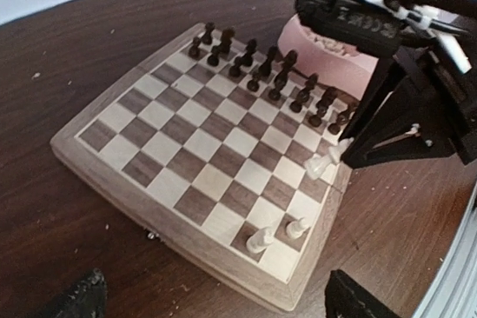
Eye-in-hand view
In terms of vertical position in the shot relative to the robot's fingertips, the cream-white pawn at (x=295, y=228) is further up.
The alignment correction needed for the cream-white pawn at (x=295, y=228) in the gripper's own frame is 7.5 cm right and 10.0 cm down.
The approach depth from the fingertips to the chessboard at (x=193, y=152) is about 19.9 cm.
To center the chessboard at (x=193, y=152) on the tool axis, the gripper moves 2.4 cm left and 4.9 cm down.
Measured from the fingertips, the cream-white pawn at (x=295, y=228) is 18.8 cm away.
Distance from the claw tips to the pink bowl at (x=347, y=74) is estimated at 41.7 cm.
